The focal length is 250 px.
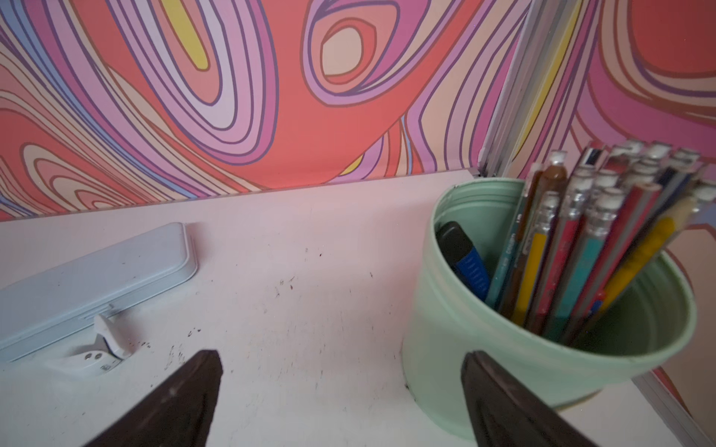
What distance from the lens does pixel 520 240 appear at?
0.143m

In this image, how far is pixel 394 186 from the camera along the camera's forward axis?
1.397ft

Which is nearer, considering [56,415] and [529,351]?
[529,351]

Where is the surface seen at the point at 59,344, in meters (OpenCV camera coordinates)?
(-0.307, 0.122, 0.268)

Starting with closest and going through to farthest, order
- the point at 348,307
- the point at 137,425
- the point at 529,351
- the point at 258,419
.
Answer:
the point at 137,425, the point at 529,351, the point at 258,419, the point at 348,307

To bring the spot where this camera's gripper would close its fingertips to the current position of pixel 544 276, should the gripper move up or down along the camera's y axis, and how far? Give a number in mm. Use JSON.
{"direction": "up", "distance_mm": 26}

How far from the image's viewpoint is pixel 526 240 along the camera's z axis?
0.135 meters

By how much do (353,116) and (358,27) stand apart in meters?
0.108

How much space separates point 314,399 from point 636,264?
23.0 cm

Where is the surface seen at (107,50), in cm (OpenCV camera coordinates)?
(-31.0, -21.0, 32.6)

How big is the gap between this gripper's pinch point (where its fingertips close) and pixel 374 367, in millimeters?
162

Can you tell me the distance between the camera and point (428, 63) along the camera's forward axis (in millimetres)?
360

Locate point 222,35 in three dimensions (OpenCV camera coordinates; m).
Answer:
(-0.161, -0.227, 0.325)

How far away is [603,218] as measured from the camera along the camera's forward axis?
10.5 cm

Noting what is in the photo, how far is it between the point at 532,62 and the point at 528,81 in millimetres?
21

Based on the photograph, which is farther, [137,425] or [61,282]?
[61,282]

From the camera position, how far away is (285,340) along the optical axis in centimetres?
25.8

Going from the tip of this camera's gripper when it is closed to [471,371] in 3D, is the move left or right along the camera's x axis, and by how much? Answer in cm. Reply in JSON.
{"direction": "right", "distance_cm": 4.6}

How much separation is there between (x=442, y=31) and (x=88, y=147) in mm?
557

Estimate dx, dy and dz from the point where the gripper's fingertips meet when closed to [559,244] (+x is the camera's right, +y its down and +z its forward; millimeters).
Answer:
(100, -41, 22)

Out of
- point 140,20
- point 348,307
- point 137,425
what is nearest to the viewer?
point 137,425

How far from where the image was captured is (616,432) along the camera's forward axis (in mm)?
196

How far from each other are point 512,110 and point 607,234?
34.3 cm

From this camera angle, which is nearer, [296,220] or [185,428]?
[185,428]

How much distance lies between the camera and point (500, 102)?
15.50 inches

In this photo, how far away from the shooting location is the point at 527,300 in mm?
134

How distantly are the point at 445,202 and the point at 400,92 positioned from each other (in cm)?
28.5
